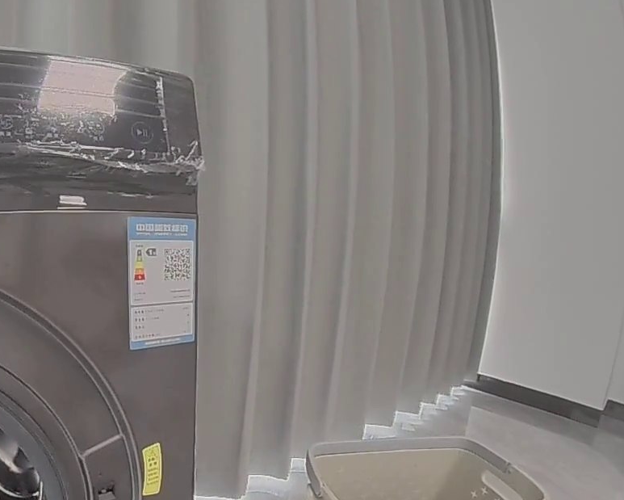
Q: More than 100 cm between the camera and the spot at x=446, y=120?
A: Yes.
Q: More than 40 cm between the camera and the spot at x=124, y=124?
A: No.
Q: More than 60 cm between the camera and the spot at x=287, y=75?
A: Yes.
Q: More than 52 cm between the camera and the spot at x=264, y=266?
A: Yes.
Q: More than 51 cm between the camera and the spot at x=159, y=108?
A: No.
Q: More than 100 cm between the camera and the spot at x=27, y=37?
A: No.
